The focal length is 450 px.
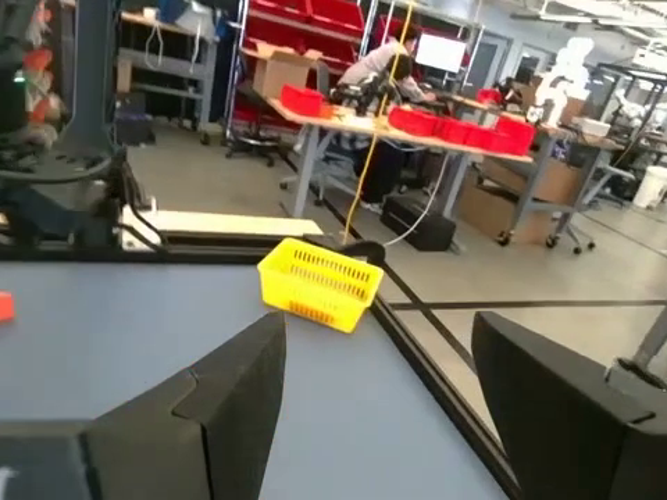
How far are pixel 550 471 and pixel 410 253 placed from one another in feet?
9.883

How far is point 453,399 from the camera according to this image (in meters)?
0.477

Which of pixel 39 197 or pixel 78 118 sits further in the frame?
pixel 78 118

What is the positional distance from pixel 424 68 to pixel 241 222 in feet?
11.971

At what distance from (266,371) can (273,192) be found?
10.768 feet

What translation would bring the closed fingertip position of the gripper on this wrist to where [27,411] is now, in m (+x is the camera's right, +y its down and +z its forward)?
(-0.263, 0.114, 0.258)

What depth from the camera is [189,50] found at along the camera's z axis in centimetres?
365.4

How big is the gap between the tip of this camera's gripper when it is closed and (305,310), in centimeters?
47.6

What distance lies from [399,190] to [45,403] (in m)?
3.413

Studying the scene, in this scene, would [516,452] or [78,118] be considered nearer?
[516,452]

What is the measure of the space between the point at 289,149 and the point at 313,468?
381.8cm

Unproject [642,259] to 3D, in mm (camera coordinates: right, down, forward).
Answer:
(2877, 83, 4141)

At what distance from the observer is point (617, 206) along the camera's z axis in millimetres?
5363

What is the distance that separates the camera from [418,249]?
313.4 centimetres

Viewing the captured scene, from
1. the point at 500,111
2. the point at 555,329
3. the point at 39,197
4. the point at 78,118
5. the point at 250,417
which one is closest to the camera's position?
the point at 250,417

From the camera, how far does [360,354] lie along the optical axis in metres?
0.541

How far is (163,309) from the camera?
1.744 feet

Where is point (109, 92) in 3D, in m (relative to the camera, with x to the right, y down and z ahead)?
(-0.260, -0.183, 0.520)

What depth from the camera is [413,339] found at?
0.564 m

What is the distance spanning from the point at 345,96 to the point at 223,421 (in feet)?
9.564

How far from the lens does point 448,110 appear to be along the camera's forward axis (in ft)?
11.189

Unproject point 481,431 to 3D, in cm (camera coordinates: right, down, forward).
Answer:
(14.7, 18.0, 44.3)

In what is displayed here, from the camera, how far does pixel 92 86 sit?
50.9 cm

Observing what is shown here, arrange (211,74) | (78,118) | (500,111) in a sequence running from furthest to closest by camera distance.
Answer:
(211,74) → (500,111) → (78,118)

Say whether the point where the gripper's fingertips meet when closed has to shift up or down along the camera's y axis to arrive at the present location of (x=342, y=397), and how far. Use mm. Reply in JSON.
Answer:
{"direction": "down", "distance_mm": 134}

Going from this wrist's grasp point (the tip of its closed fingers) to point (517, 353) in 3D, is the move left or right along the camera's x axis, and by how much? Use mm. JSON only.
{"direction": "right", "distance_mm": 23}

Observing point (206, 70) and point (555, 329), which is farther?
point (206, 70)
